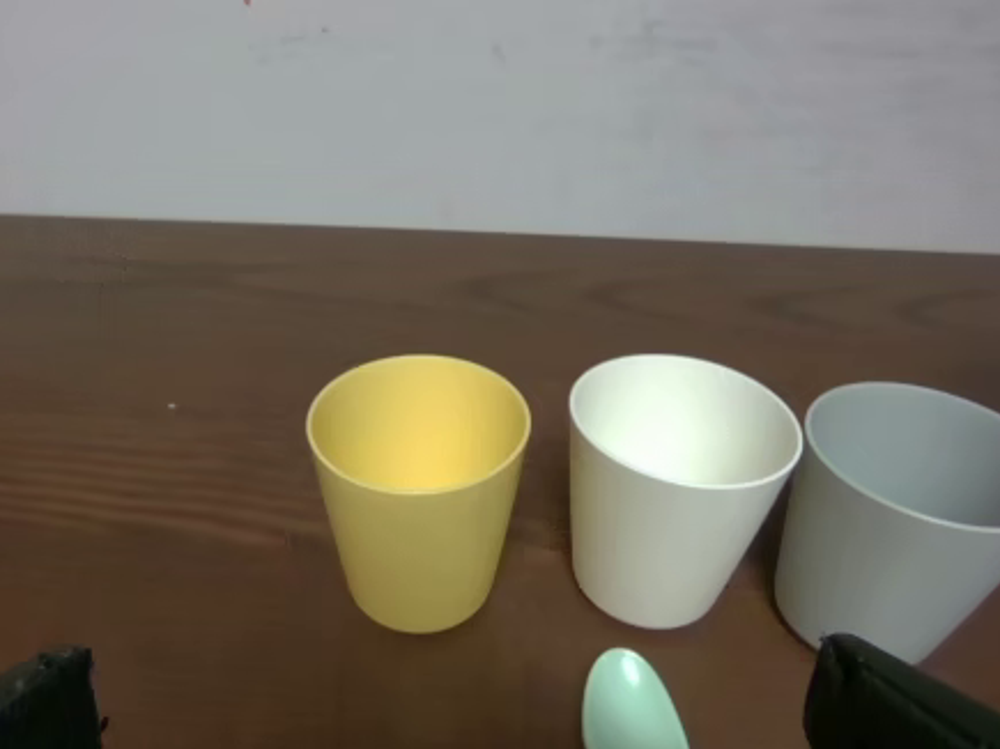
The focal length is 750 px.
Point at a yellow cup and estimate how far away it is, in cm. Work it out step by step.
Location: (419, 417)
Edges: (374, 619), (433, 357)
Apparent size = sqrt((433 - 374)^2 + (619 - 357)^2) = 269 px
Real size: about 10.1 cm
Distance = focal length * real size / apparent size = 750 * 10.1 / 269 = 28.2 cm
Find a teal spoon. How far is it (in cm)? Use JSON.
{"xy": [633, 734], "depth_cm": 23.9}
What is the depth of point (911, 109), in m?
0.50
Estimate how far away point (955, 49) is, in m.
0.48
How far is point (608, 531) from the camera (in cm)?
25.6
